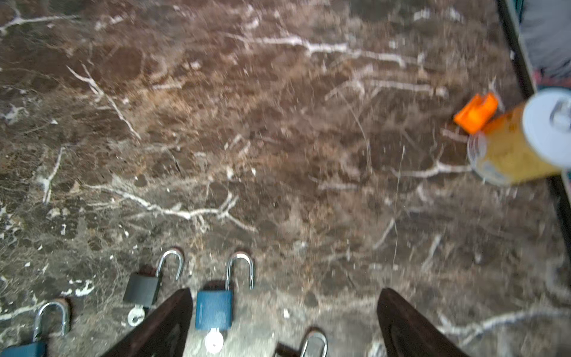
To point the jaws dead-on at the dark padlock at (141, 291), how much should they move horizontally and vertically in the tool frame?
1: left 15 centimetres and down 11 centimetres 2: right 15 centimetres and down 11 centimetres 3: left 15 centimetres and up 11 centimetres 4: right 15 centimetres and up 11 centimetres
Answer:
1
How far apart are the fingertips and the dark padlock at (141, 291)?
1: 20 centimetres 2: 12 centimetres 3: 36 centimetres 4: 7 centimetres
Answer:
1
